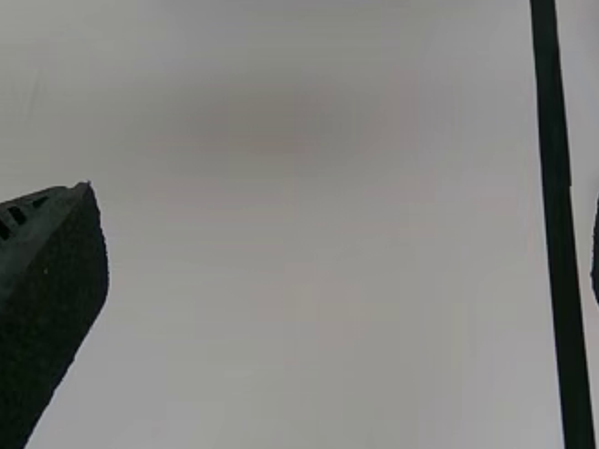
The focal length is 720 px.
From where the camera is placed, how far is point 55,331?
0.104 m

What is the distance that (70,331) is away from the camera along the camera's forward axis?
0.357ft

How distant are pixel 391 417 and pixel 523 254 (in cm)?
12.6

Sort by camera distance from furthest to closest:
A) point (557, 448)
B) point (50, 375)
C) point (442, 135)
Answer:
point (442, 135), point (557, 448), point (50, 375)

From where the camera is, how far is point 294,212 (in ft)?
1.523

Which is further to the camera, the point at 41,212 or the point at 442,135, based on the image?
the point at 442,135

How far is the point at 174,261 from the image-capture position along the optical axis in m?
0.462

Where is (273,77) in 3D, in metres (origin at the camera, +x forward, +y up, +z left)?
(0.500, 0.103, 0.018)

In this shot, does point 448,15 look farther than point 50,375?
Yes

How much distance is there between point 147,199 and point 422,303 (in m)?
0.188

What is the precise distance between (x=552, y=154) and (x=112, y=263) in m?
0.289

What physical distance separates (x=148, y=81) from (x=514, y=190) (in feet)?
0.856

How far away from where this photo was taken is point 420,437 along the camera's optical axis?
41.0cm

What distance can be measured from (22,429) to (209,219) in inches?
14.76

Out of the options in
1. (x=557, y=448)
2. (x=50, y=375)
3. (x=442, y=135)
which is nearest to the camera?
(x=50, y=375)

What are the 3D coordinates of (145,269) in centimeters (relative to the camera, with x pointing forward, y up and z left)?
(46.3, -2.6, 9.3)

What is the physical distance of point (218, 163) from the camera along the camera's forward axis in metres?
0.482

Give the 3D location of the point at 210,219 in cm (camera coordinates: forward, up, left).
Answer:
(46.9, 0.4, 5.5)

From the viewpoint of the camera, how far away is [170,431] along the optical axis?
1.404 ft

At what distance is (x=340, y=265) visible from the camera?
449 millimetres

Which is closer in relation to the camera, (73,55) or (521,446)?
(521,446)

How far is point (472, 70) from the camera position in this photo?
0.485 m

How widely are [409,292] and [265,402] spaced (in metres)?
0.105
